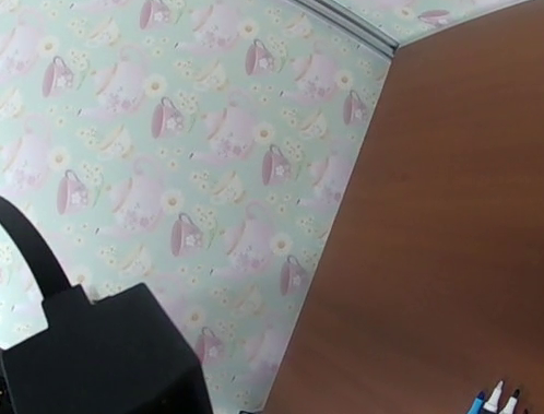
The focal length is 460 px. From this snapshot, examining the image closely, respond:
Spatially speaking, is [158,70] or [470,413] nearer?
[470,413]

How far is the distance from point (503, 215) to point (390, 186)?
0.222 m

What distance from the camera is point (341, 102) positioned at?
0.806 metres

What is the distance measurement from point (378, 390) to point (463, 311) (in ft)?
0.457

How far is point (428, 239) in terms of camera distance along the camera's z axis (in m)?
0.509

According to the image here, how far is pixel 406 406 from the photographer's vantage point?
0.426 meters

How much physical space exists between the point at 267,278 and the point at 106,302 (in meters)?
0.673

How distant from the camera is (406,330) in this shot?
480 millimetres

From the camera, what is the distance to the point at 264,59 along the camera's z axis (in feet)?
2.489

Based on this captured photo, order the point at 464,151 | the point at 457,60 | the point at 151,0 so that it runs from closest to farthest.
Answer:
the point at 464,151
the point at 457,60
the point at 151,0

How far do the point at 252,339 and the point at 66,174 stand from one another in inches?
16.17

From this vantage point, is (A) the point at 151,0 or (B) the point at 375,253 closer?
(B) the point at 375,253

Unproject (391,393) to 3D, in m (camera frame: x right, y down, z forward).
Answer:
(0.128, 0.199, 0.456)

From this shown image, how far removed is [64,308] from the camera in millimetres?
99

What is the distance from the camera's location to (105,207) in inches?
26.68

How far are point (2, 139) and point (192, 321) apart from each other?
43.2cm

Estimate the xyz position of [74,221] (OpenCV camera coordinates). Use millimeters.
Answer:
(-303, 14, 661)

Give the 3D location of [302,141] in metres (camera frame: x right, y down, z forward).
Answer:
(0.050, -0.112, 0.784)

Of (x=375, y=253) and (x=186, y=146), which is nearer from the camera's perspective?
(x=375, y=253)

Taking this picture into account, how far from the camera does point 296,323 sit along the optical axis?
71.1 cm

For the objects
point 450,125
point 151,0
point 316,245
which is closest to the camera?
point 450,125

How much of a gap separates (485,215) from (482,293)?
0.281 feet

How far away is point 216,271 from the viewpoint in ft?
2.422
